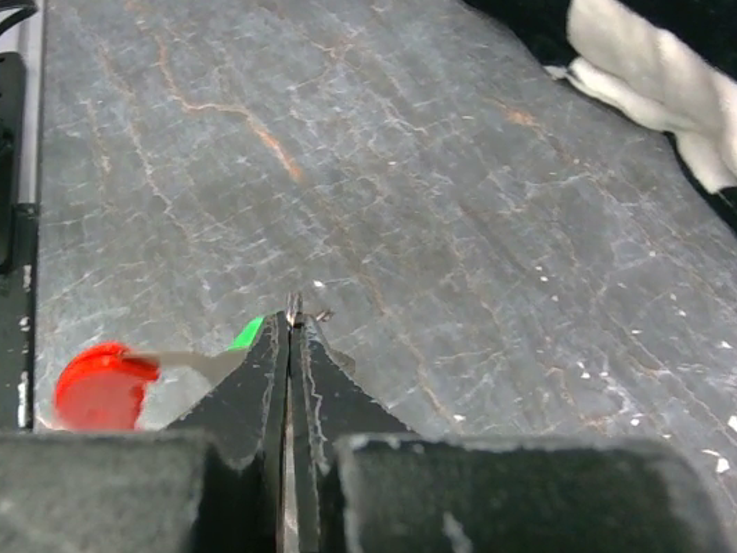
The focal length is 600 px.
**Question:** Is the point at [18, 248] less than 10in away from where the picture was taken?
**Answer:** nope

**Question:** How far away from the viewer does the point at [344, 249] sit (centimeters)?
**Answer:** 36.1cm

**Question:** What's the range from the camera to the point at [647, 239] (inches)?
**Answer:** 15.3in

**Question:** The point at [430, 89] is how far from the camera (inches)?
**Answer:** 17.5in

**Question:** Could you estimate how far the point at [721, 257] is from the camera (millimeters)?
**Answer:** 385mm

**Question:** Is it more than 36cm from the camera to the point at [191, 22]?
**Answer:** yep

